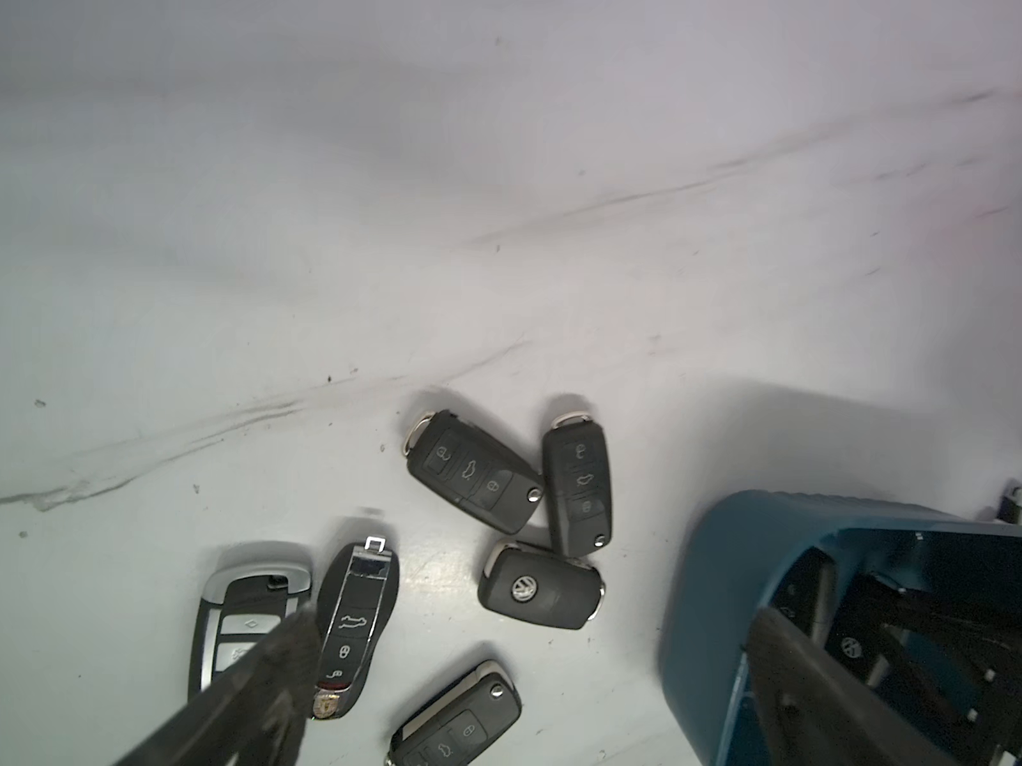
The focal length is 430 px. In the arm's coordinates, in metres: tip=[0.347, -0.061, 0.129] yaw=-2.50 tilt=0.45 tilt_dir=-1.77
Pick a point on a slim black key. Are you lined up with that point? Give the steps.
Slim black key: at (461, 461)
Going straight down, the gripper lands at: (438, 464)
Error right in the picture: about 0.010 m
Error up in the picture: about 0.000 m
Picture right, in the arm's axes = (cos(yaw), sin(yaw)) = (cos(-2.50), sin(-2.50)) = (-0.801, -0.598)
Picture up, in the arm's axes = (-sin(yaw), cos(yaw)) = (0.598, -0.801)
Move = error right * picture right + error up * picture up = 0.010 * (-0.801, -0.598) + 0.000 * (0.598, -0.801) = (-0.008, -0.006) m
Goal = tip + move = (0.347, -0.061) + (-0.008, -0.006) = (0.339, -0.067) m
Length of the move = sqrt((-0.008)^2 + (-0.006)^2) = 0.010 m
Lined up (within 0.02 m)? 0.010 < 0.02, so yes
